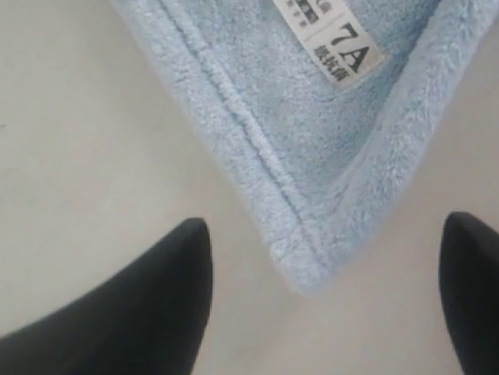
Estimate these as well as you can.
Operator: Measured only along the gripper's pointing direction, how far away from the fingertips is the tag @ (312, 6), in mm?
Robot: Around 82 mm forward.
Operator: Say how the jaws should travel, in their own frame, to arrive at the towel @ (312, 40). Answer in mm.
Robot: Move 6 mm left, 42 mm up and 78 mm forward.
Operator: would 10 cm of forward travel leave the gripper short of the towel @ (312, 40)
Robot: no
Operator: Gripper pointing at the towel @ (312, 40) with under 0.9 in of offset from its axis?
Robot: no
